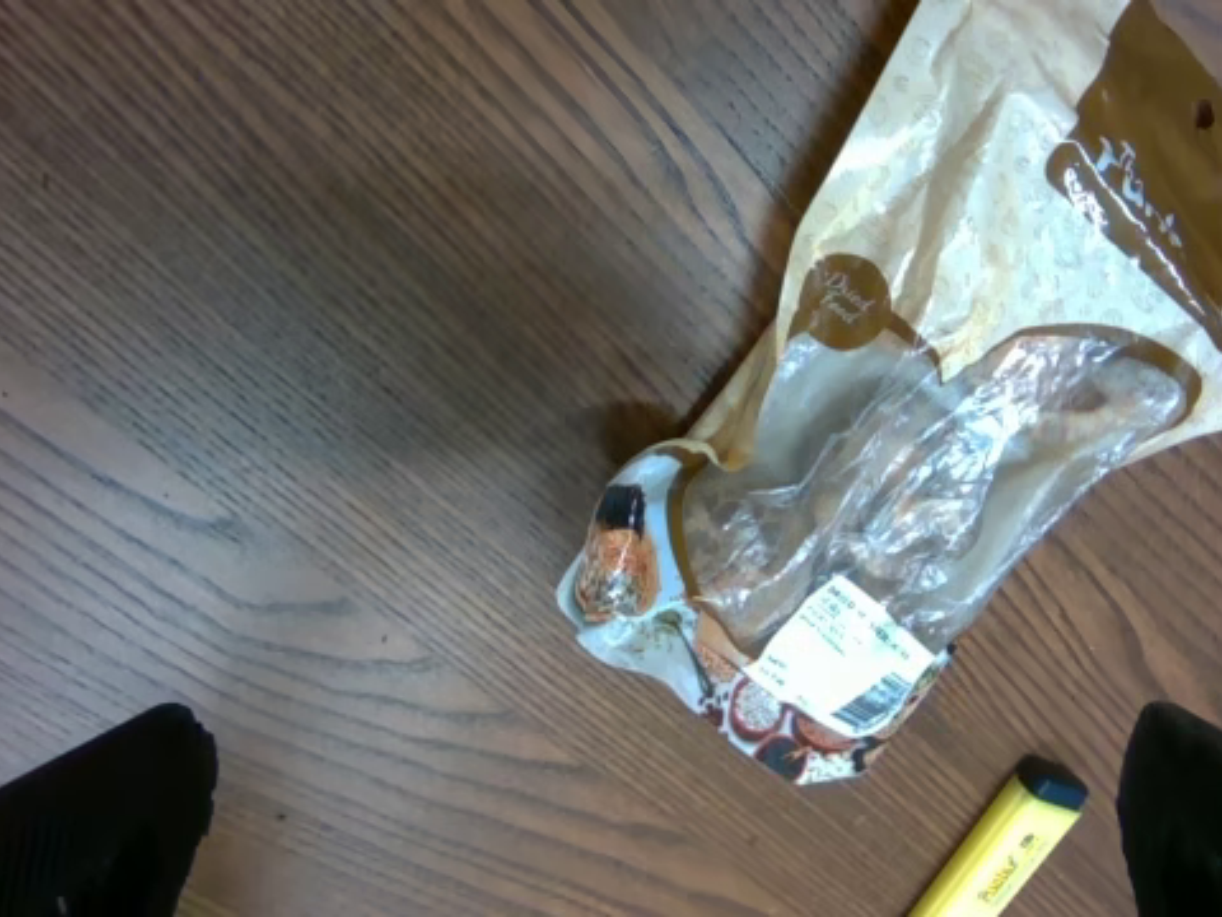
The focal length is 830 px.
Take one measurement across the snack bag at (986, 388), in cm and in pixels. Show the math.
True span ≈ 21.9 cm
Endpoints: (750, 753), (1196, 65)
Span in pixels = √((1196 − 750)² + (753 − 65)²) = 820 px
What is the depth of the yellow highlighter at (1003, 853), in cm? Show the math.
True span ≈ 2.5 cm
Endpoints: (973, 831), (1030, 873)
Span in pixels = √((1030 − 973)² + (873 − 831)²) = 71 px
Depth = focal length × true span ÷ span in pixels = 830 × 2.5 ÷ 71 = 29.2 cm
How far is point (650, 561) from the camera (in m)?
0.214
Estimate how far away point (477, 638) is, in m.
0.247
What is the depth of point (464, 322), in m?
0.213
